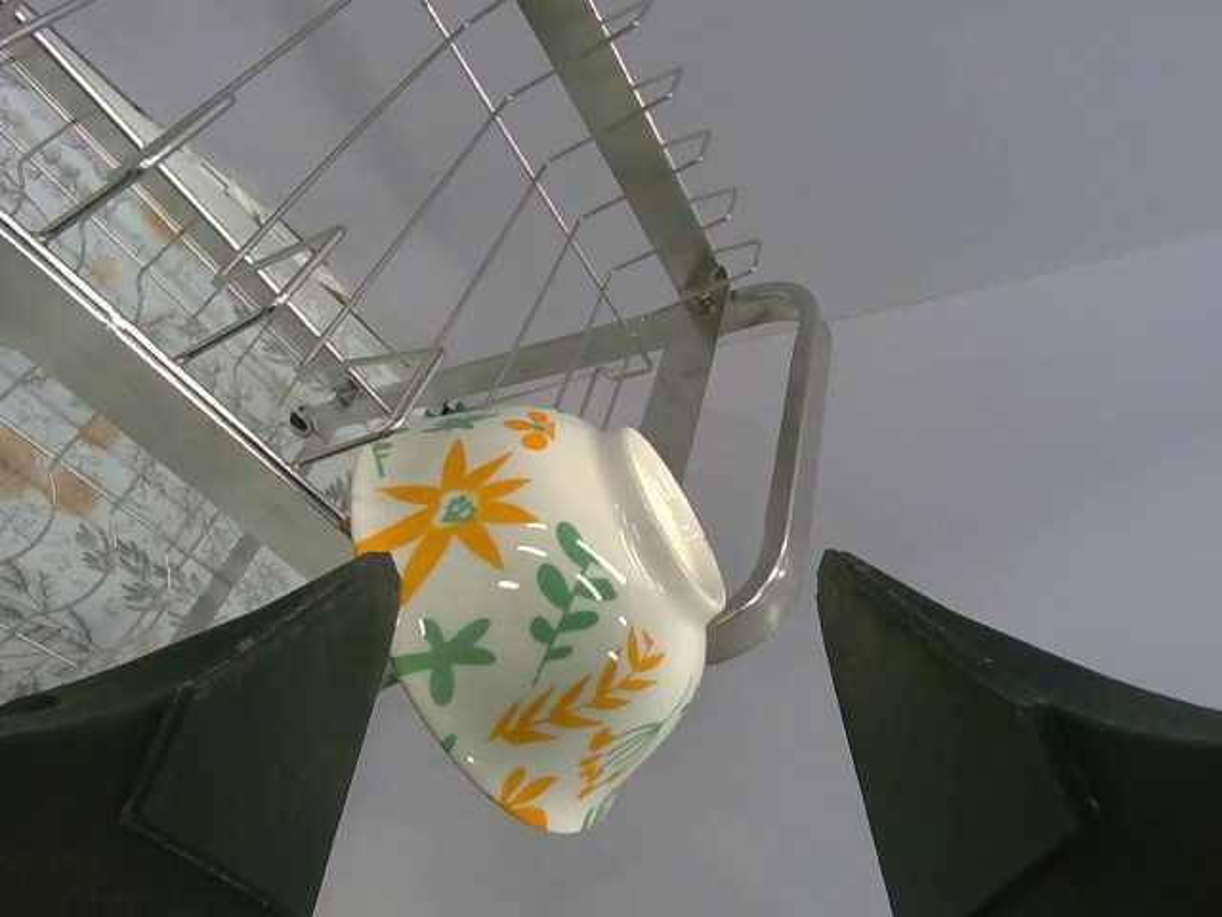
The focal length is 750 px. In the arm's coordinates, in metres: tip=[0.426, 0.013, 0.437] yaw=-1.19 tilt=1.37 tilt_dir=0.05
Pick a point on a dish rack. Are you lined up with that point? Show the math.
Dish rack: at (138, 553)
Where the gripper would land if lowered vertically: (554, 569)
Gap right in the image ≈ 0.100 m (measured in the arm's xy plane; from this camera angle, the point appears left of the landing spot)
Gap up in the image ≈ 0.065 m
Image right, in the arm's axes = (cos(yaw), sin(yaw)) = (cos(-1.19), sin(-1.19)) = (0.372, -0.928)
Image up, in the arm's axes = (-sin(yaw), cos(yaw)) = (0.928, 0.372)
Move = gap right · image right + gap up · image up = 0.100 · (0.372, -0.928) + 0.065 · (0.928, 0.372) = (0.098, -0.069) m
New position = tip + move = (0.426, 0.013) + (0.098, -0.069) = (0.524, -0.056) m
Distance to move = √(0.098² + (-0.069)²) = 0.120 m
Lined up (within 0.02 m)? 0.120 ≥ 0.02, so no
